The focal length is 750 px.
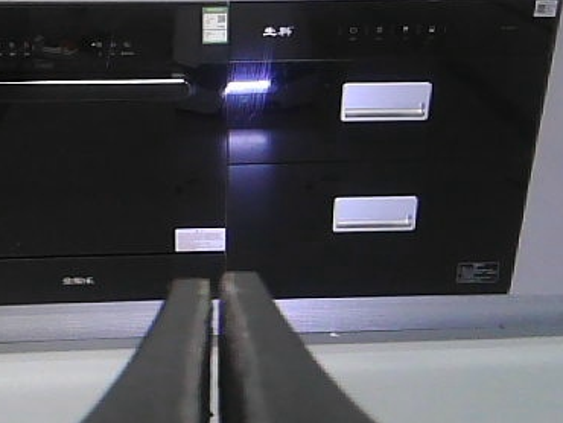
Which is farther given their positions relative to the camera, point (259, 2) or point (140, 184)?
point (140, 184)

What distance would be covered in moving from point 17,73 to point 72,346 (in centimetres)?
60.1

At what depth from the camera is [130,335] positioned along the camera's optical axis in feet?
5.216

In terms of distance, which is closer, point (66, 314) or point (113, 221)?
point (113, 221)

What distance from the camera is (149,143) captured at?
1379 millimetres

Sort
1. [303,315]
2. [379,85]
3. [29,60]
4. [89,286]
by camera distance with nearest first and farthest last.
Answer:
[29,60] → [379,85] → [89,286] → [303,315]

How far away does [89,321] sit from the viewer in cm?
155.8

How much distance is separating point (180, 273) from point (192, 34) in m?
0.495

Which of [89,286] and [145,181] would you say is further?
[89,286]

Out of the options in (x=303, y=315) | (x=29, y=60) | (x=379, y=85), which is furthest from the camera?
(x=303, y=315)

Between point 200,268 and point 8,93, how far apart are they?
0.515m

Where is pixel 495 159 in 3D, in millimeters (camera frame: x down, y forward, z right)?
(-104, 1502, 409)

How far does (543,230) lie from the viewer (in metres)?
1.594

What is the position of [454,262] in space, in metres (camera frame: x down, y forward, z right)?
(0.101, 1.607, 0.350)

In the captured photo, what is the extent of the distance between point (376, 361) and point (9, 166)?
32.63 inches

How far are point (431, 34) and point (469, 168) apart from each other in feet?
0.947

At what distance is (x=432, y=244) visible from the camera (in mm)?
1579

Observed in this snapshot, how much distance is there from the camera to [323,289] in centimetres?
159.9

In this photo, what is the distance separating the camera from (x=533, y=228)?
1589 mm

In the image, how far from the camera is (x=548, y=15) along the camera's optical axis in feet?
4.500

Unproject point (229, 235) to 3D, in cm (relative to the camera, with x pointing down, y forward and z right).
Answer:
(4.7, 150.2, -10.4)

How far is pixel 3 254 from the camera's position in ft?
4.736

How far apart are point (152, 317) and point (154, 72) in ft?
1.746
